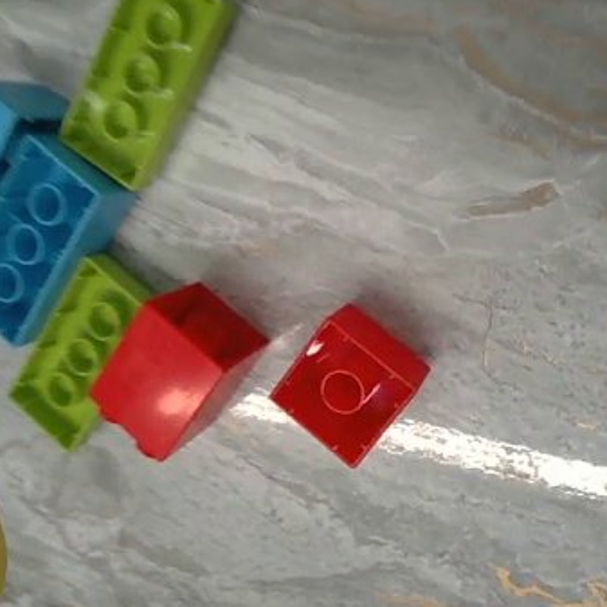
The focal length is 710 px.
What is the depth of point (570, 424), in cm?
20.0
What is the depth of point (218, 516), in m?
0.241
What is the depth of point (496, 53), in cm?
19.1
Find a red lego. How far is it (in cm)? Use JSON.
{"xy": [355, 377], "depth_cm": 19.4}
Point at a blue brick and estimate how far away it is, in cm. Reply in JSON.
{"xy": [54, 213], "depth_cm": 22.4}
